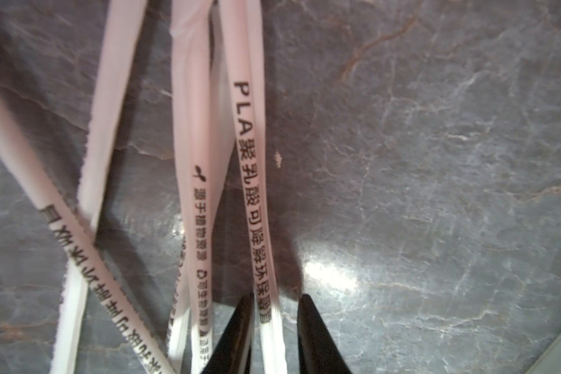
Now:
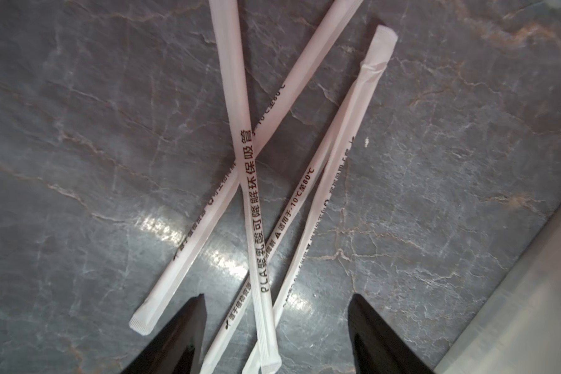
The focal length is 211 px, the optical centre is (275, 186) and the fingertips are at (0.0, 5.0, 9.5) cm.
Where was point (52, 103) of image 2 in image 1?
out of view
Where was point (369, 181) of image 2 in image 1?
[300, 215]
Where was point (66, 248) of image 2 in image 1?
out of view
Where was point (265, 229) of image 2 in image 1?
[155, 315]
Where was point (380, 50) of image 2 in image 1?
out of view
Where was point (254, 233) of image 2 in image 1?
[124, 336]
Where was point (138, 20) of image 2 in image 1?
out of view
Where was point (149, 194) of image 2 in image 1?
out of view
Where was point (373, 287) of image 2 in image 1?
[351, 350]
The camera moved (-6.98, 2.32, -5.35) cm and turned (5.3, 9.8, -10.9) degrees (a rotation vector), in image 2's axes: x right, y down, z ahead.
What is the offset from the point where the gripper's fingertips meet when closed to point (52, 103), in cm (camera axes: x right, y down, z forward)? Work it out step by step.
In image 1: out of view, so can't triangulate
Depth ≈ 10.2 cm
Right of the camera ≈ -10.8 cm
Down from the camera ≈ -3.8 cm
From the fingertips = (right, down, depth) − fingertips = (-10.8, -3.8, 10.2) − (0.0, 5.0, 9.5) = (-10.8, -8.8, 0.7) cm
Between the fingers? no
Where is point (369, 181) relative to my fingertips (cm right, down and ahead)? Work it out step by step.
In image 1: (300, 215)
Lens distortion: small
Without the rotation = (300, 215) rotated by (-5.3, -9.8, 10.9) degrees = (256, 236)
Shift in x = 256 − 369 = -113 px
Pixels from centre = 256 − 275 = -19 px
Depth = (focal length × move right − pixels from centre × move ahead) / shift = (211 × (-6.98) − (-19) × (-5.35)) / (-113) = (-1472.78 − 101.65) / (-113) = -1574.43 / (-113) = 13.9 cm
Right of the camera = (x − centre x) × depth / focal length = (369 − 275) × 13.9 / 211 = 6.2 cm
Down from the camera = (y − centre y) × depth / focal length = (181 − 186) × 13.9 / 211 = -0.3 cm
From the fingertips = (right, down, depth) − fingertips = (6.2, -0.3, 13.9) − (0.0, 5.0, 9.5) = (6.2, -5.3, 4.4) cm
Between the fingers? no
